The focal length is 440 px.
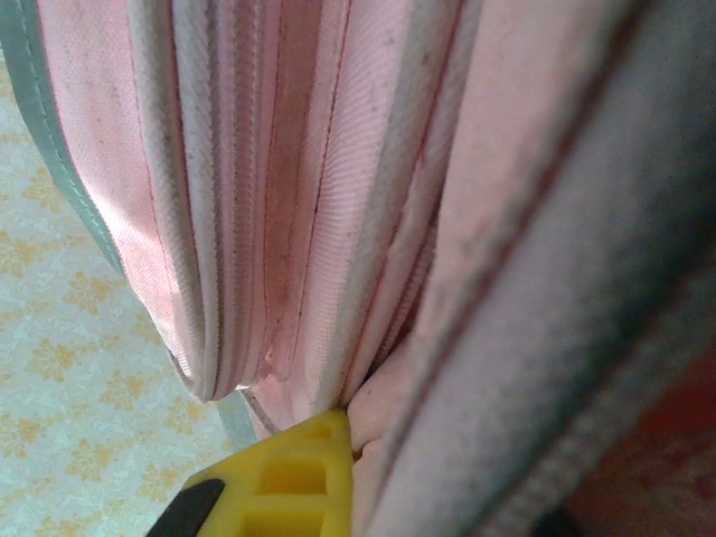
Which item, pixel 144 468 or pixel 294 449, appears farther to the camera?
pixel 144 468

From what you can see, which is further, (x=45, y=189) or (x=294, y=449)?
(x=45, y=189)

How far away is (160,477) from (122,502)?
0.053 metres

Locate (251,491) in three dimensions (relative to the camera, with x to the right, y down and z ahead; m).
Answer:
(-0.016, 0.033, 0.063)

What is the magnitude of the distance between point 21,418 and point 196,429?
8.35 inches

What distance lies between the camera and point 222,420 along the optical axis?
657 mm

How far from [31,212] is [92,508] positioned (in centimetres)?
39.4

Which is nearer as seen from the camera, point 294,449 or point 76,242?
point 294,449

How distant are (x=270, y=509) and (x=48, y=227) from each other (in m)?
0.645

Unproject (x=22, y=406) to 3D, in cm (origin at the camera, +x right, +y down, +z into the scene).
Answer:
(-42.1, 17.6, 53.7)

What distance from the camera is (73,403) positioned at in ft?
1.853

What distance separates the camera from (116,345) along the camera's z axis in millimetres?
595

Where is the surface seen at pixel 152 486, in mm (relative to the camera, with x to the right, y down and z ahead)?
(-295, 311, 608)

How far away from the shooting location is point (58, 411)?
556 millimetres

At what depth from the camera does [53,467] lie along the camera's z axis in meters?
0.549

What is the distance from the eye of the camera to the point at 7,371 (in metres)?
0.531

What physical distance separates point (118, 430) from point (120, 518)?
0.387ft

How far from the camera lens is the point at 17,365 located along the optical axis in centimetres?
53.6

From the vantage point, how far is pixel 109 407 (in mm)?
586

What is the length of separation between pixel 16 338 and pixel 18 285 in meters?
0.065

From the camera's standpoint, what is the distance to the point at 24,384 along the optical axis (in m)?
0.539
